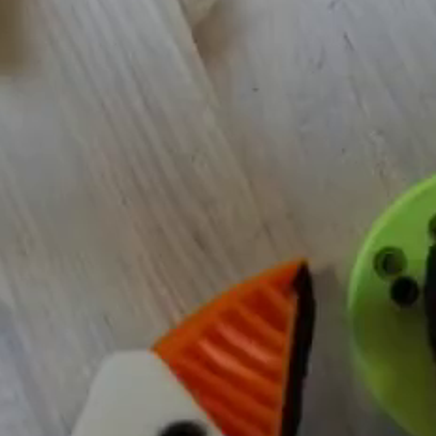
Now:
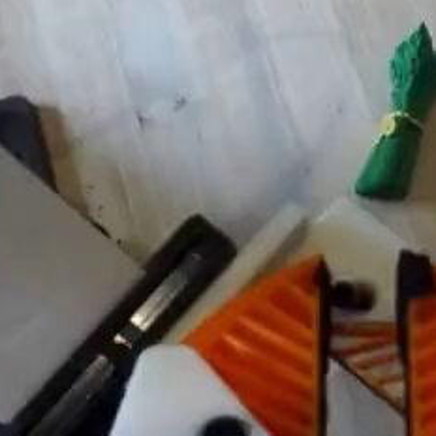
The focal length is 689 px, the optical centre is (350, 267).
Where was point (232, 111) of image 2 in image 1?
out of view
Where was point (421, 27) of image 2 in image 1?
out of view
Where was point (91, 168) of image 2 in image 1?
out of view
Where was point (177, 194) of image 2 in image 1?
out of view
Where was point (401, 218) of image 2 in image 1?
out of view
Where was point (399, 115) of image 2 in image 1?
out of view
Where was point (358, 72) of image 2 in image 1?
out of view
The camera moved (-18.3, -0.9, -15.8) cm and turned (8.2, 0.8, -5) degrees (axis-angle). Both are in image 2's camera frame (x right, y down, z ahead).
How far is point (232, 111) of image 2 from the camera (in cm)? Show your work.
Same point in image 1: out of view, so can't triangulate
Estimated depth ≈ 43.5 cm
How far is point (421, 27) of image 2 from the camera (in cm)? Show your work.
Same point in image 1: out of view, so can't triangulate
Estimated depth ≈ 40.5 cm
